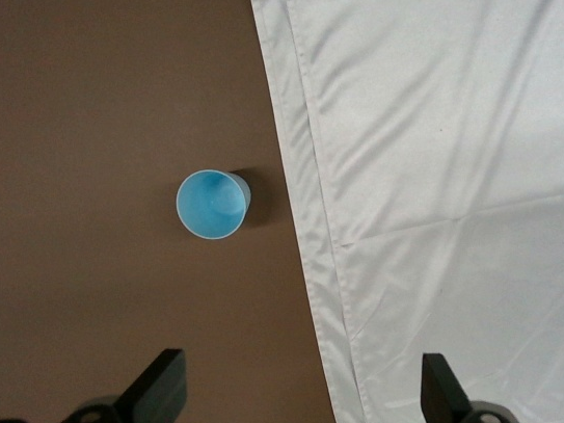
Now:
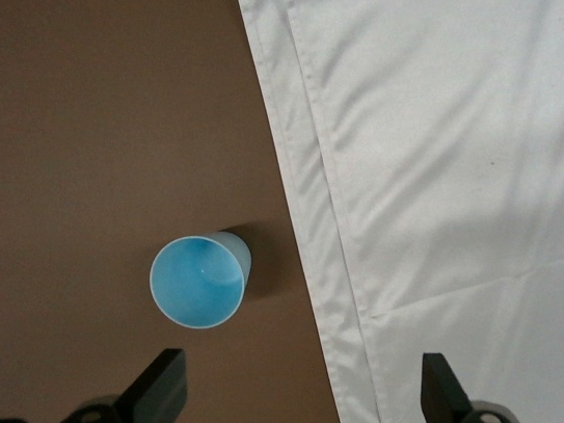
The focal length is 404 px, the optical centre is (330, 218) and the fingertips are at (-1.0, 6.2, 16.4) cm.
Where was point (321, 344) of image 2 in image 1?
[302, 265]
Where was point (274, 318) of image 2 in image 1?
[267, 242]
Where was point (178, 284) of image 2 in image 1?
[195, 209]
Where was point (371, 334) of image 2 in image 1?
[341, 259]
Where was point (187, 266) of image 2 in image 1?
[202, 197]
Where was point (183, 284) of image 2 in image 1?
[199, 210]
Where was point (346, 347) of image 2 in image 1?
[321, 268]
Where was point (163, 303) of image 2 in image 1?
[185, 220]
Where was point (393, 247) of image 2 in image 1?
[361, 192]
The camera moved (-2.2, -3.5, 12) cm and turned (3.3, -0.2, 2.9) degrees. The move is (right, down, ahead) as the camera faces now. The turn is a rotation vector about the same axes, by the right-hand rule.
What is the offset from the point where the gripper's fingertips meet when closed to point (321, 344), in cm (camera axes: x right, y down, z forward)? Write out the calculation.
Same point in image 1: (302, 265)
Lens distortion: small
With the camera's turn undone = (302, 265) rotated by (-3.3, 0.2, -2.9) degrees = (306, 290)
Shift in y = 290 − 344 = -54 px
Pixels from centre = 290 − 218 = 72 px
Depth = (focal length × move down − pixels from centre × move ahead) ÷ shift = (404 × (-3.5) − 72 × 12) ÷ (-54) = (-1414 − 864) ÷ (-54) = -2278 ÷ (-54) = 42.2 cm
Right of the camera = (x − centre x) × depth ÷ focal length = (321 − 330) × 42.2 ÷ 404 = -0.9 cm
Down from the camera = (y − centre y) × depth ÷ focal length = (344 − 218) × 42.2 ÷ 404 = 13.2 cm
Offset = (right, down, depth) − fingertips = (-0.9, 13.2, 42.2) − (-1.0, 6.2, 16.4) = (0.1, 7.0, 25.8) cm
If I closed now, would that point be between the fingertips? no
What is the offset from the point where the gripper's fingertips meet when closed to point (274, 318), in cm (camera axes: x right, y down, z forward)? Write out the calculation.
Same point in image 1: (267, 242)
Lens distortion: small
With the camera's turn undone = (267, 242) rotated by (-3.3, 0.2, -2.9) degrees = (270, 269)
Shift in y = 269 − 318 = -49 px
Pixels from centre = 269 − 218 = 51 px
Depth = (focal length × move down − pixels from centre × move ahead) ÷ shift = (404 × (-3.5) − 51 × 12) ÷ (-49) = (-1414 − 612) ÷ (-49) = -2026 ÷ (-49) = 41.3 cm
Right of the camera = (x − centre x) × depth ÷ focal length = (274 − 330) × 41.3 ÷ 404 = -5.7 cm
Down from the camera = (y − centre y) × depth ÷ focal length = (318 − 218) × 41.3 ÷ 404 = 10.2 cm
Offset = (right, down, depth) − fingertips = (-5.7, 10.2, 41.3) − (-1.0, 6.2, 16.4) = (-4.7, 4.0, 24.9) cm
If I closed now, would that point be between the fingertips? no
